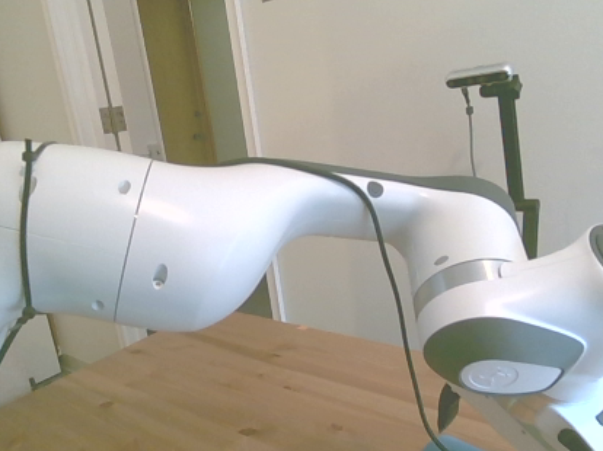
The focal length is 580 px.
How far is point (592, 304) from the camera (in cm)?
38.4
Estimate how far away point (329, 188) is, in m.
0.434
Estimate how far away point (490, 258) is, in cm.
41.8
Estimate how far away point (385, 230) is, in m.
0.479
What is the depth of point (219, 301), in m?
0.346
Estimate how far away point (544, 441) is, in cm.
52.1
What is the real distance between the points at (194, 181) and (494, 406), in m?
0.378
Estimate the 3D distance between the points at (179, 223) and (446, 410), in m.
0.429
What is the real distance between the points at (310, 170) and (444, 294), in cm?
13.3
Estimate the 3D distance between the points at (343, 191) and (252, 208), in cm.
10.3
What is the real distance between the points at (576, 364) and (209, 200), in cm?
27.3
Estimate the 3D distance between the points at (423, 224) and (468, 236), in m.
0.041
